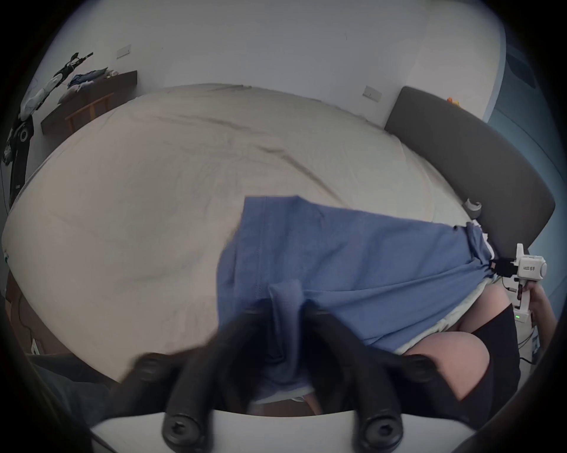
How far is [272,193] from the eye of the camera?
0.652 feet

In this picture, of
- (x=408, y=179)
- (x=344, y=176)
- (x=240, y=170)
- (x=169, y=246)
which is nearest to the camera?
(x=169, y=246)

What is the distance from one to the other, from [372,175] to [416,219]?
135mm

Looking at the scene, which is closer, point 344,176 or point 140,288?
point 140,288

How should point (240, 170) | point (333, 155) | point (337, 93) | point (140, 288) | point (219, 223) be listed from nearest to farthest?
1. point (140, 288)
2. point (219, 223)
3. point (240, 170)
4. point (333, 155)
5. point (337, 93)

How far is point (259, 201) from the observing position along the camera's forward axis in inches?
7.07

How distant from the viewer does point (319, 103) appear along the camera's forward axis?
1002mm

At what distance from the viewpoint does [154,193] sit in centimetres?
15.6

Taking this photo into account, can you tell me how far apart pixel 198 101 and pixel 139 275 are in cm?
66.3

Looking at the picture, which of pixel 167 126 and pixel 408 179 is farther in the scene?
pixel 408 179

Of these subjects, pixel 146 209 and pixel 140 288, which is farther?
pixel 146 209

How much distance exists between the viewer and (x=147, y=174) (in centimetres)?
17.3

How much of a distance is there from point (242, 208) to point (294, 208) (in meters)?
0.057

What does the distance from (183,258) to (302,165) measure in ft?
0.720

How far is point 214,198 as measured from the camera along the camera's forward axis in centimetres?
17.3

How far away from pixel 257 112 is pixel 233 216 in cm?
44.5

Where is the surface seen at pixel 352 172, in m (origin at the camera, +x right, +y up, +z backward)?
(0.134, 0.108, -0.299)

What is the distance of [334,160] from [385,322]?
0.966 ft

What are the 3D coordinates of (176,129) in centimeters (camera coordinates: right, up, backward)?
(-23.0, 21.1, -27.4)

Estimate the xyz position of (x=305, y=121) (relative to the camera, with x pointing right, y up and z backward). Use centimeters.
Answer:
(7.2, 34.8, -47.8)

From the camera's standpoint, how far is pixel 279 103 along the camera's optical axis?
63.7 centimetres

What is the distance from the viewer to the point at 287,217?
0.576ft

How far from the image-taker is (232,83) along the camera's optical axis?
0.924m
